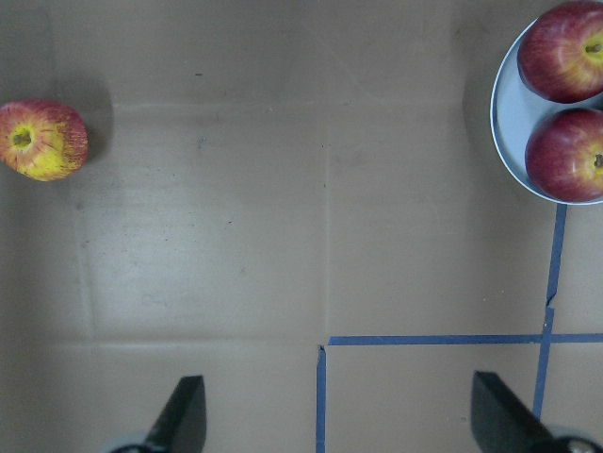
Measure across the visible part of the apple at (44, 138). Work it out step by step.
Physical span ≈ 6.6 cm
Opposite edges: (44, 100), (44, 180)
Span in the image = 180 - 100 = 80 px
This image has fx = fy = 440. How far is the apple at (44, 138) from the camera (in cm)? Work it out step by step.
Depth = focal length * physical span / span in the image = 440 * 6.6 / 80 = 36.3 cm
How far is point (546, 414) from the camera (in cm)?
47.9
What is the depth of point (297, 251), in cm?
44.0
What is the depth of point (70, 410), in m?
0.479
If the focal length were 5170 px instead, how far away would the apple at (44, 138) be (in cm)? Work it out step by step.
Depth = focal length * physical span / span in the image = 5170 * 6.6 / 80 = 426.5 cm
